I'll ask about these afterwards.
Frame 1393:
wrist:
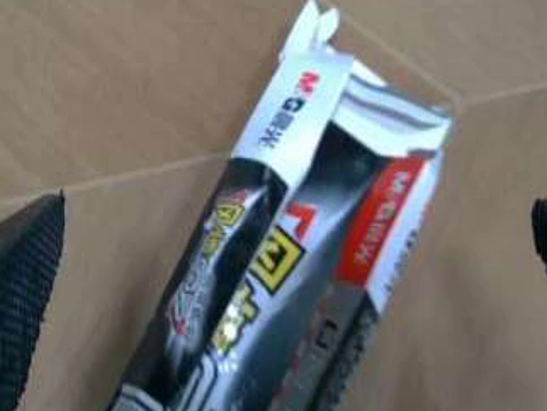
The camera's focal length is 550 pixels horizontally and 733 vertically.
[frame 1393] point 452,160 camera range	22 centimeters
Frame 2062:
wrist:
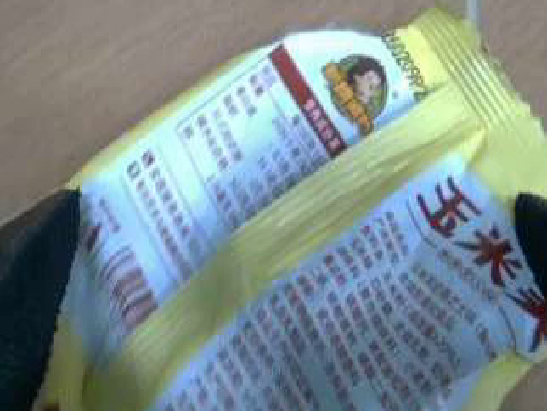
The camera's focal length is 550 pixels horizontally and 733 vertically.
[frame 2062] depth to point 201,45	16 centimeters
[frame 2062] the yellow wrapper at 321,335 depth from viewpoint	12 centimeters
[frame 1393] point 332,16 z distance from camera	22 centimeters
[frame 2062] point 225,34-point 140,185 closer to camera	point 140,185
